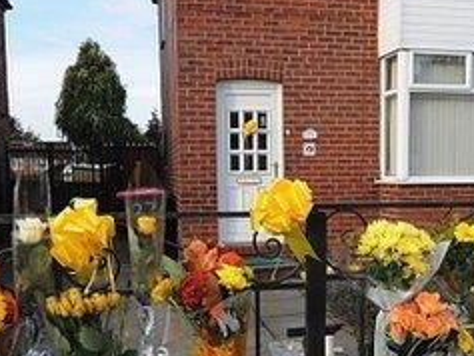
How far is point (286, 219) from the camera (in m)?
1.793
